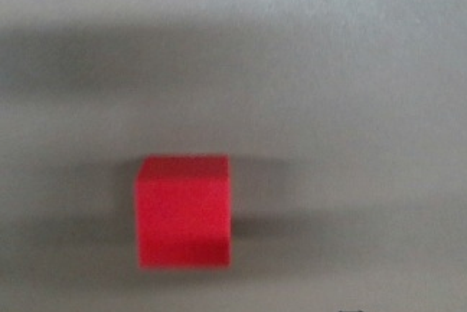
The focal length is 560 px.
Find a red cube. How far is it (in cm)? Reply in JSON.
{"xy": [183, 191], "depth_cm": 19.7}
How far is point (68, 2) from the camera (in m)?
0.217
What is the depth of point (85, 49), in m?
0.221
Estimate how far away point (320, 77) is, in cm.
22.2
